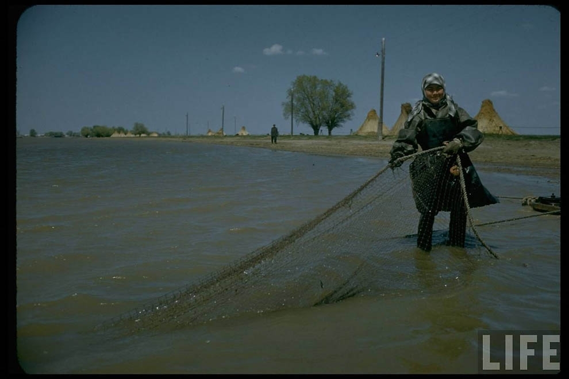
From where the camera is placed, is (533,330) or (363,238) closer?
(533,330)

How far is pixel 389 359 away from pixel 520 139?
62.8ft

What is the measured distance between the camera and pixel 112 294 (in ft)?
10.6

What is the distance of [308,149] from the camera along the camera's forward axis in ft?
77.7

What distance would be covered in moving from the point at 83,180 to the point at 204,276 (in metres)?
7.73

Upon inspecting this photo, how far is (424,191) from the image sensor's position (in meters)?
3.91

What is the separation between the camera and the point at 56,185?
9.20 metres

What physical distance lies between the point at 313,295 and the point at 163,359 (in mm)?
1187

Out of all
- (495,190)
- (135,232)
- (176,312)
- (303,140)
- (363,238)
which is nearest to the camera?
(176,312)

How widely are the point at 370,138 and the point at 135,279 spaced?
90.7 feet

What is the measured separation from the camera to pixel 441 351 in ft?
7.30

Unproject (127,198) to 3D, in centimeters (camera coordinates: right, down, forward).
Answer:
(-277, 16, 753)

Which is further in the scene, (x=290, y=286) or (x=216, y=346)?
(x=290, y=286)

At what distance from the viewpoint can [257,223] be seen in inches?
221

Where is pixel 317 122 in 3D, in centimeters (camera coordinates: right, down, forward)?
(479, -978, 6153)

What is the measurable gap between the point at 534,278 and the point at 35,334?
11.2ft

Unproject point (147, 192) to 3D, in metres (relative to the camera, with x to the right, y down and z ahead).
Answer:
(-2.68, 0.05, 8.30)

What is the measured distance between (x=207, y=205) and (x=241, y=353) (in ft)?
15.6

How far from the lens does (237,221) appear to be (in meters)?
5.72

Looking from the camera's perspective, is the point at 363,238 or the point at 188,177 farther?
the point at 188,177

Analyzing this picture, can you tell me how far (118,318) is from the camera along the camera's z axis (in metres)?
2.81

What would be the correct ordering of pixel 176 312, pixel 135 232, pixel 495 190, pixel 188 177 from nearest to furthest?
pixel 176 312
pixel 135 232
pixel 495 190
pixel 188 177

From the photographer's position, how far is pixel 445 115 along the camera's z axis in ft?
12.3
